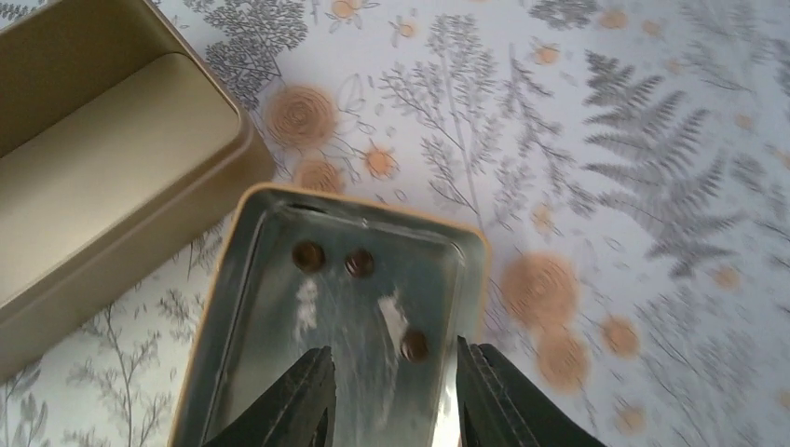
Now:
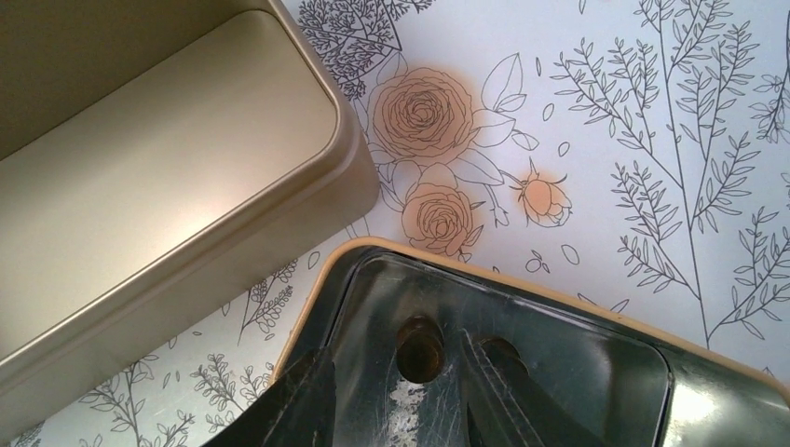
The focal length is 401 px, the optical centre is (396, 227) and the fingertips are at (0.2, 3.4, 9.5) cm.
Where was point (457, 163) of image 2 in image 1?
[325, 146]
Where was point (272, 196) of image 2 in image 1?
[193, 174]
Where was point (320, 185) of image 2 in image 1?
[228, 161]
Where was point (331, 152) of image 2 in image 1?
[233, 140]
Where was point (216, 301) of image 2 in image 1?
[167, 253]
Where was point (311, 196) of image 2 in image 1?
[222, 169]
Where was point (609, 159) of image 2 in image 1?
[418, 136]
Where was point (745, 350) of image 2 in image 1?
[504, 238]
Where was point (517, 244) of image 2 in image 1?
[367, 192]
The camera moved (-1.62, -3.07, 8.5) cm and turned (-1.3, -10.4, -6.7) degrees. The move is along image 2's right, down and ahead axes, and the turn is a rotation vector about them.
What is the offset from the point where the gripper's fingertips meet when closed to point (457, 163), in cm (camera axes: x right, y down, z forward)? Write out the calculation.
Same point in image 1: (325, 146)
Lens distortion: small
Corrected for the turn = (325, 146) rotated by (1.3, 10.4, 6.7) degrees = (409, 134)
Shift in x = 409 - 457 = -48 px
Pixels from centre = 409 - 396 = 13 px
Depth = (focal length * move right - pixels from centre * move ahead) / shift = (401 * (-1.62) - 13 * 8.5) / (-48) = (-649.62 - 110.5) / (-48) = -760.12 / (-48) = 15.8 cm
Right of the camera = (x - centre x) * depth / focal length = (457 - 396) * 15.8 / 401 = 2.4 cm
Down from the camera = (y - centre y) * depth / focal length = (163 - 227) * 15.8 / 401 = -2.5 cm
From the fingertips = (right, down, depth) - fingertips = (2.4, -2.5, 15.8) - (0.2, 3.4, 9.5) = (2.2, -5.9, 6.3) cm
Between the fingers? no
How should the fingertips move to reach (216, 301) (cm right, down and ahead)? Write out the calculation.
Same point in image 1: (167, 253)
Lens distortion: small
Corrected for the turn = (167, 253) rotated by (1.3, 10.4, 6.7) degrees = (254, 221)
Shift in y = 221 - 301 = -80 px
Pixels from centre = 221 - 227 = -6 px
Depth = (focal length * move down - pixels from centre * move ahead) / shift = (401 * (-3.07) - (-6) * 8.5) / (-80) = (-1231.07 - (-51)) / (-80) = -1180.07 / (-80) = 14.8 cm
Right of the camera = (x - centre x) * depth / focal length = (216 - 396) * 14.8 / 401 = -6.6 cm
Down from the camera = (y - centre y) * depth / focal length = (301 - 227) * 14.8 / 401 = 2.7 cm
From the fingertips = (right, down, depth) - fingertips = (-6.6, 2.7, 14.8) - (0.2, 3.4, 9.5) = (-6.8, -0.7, 5.3) cm
Between the fingers? no
